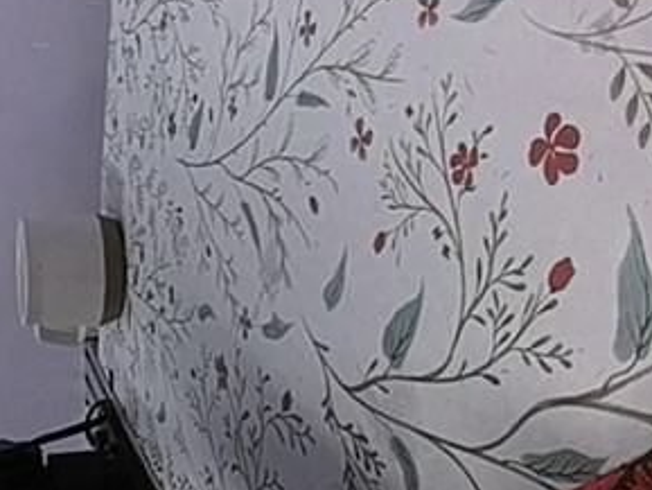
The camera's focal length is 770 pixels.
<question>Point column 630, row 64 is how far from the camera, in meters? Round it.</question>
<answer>0.15 m</answer>
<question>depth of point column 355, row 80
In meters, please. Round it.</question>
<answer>0.26 m</answer>
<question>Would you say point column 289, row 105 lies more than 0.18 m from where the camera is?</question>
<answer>Yes</answer>
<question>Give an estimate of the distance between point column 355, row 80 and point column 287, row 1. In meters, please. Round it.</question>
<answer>0.07 m</answer>
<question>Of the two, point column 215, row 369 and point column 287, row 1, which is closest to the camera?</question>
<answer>Point column 287, row 1</answer>
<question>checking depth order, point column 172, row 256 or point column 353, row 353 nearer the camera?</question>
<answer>Point column 353, row 353</answer>
